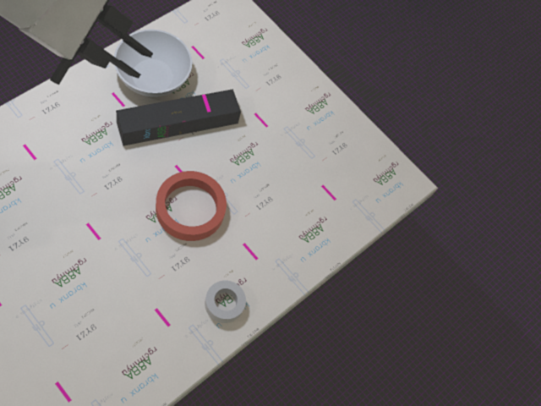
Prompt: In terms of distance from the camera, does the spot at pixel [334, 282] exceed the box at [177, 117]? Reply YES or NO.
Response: YES

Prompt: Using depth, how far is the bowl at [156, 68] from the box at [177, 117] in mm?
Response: 118 millimeters

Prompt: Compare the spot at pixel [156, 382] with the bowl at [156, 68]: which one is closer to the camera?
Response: The spot at pixel [156, 382]

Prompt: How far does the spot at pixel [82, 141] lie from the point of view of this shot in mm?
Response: 1072 millimeters

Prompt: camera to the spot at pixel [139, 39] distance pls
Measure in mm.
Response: 1131 millimeters

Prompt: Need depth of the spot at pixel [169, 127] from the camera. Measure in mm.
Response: 1074 millimeters

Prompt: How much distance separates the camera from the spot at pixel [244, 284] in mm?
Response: 1018 millimeters

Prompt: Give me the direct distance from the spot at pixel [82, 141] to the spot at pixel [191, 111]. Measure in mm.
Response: 169 millimeters

